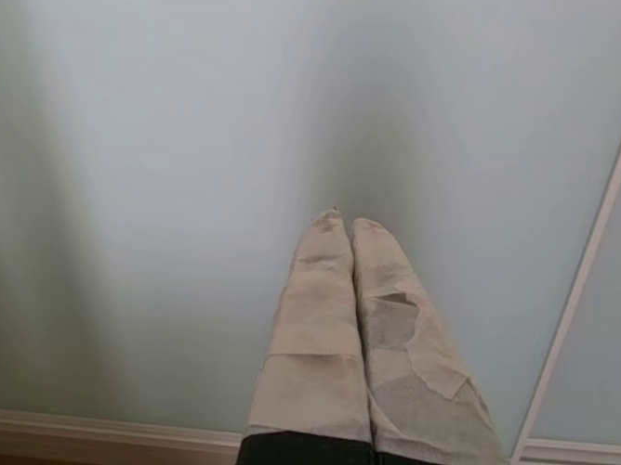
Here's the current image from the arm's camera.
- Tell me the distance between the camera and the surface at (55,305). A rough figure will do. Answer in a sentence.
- The surface at (55,305) has a depth from the camera of 0.77 m.
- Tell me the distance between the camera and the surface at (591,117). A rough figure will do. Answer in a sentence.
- The surface at (591,117) has a depth from the camera of 0.59 m.
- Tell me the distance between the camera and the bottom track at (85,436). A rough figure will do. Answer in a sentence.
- The bottom track at (85,436) has a depth from the camera of 0.90 m.
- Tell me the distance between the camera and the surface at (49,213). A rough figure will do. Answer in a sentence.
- The surface at (49,213) has a depth from the camera of 0.69 m.
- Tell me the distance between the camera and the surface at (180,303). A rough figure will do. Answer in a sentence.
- The surface at (180,303) has a depth from the camera of 0.75 m.
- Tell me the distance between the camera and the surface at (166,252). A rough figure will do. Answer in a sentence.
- The surface at (166,252) has a depth from the camera of 0.71 m.
